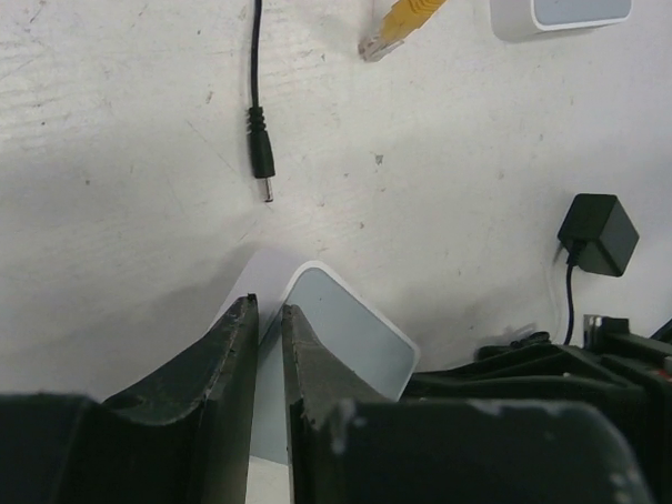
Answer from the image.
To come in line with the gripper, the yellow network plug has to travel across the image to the left.
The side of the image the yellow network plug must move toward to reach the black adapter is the right.
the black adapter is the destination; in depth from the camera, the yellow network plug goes farther
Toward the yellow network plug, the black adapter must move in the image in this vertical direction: up.
